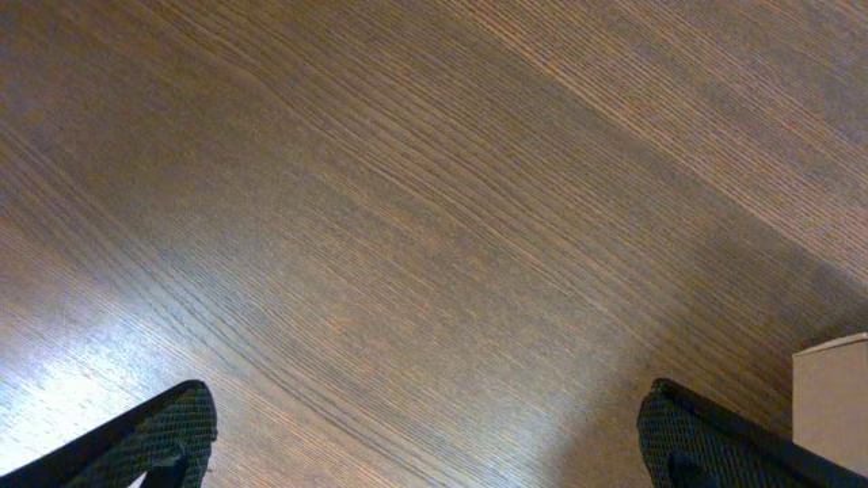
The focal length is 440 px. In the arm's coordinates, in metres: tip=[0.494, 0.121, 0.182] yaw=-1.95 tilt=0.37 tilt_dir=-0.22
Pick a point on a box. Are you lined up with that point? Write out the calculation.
Box: pixel (830, 366)
Where the gripper would land: (452, 269)
Gap right in the image ≈ 0.209 m
Gap up in the image ≈ -0.043 m
Image right, in the arm's axes = (cos(yaw), sin(yaw)) = (cos(-1.95), sin(-1.95)) = (-0.370, -0.929)
Image up, in the arm's axes = (-sin(yaw), cos(yaw)) = (0.929, -0.370)
Move = gap right × image right + gap up × image up = 0.209 × (-0.370, -0.929) + (-0.043) × (0.929, -0.370) = (-0.117, -0.178) m
New position = tip + move = (0.494, 0.121) + (-0.117, -0.178) = (0.377, -0.057) m
Distance to move = √((-0.117)² + (-0.178)²) = 0.213 m
Lined up (within 0.02 m)? 0.213 ≥ 0.02, so no
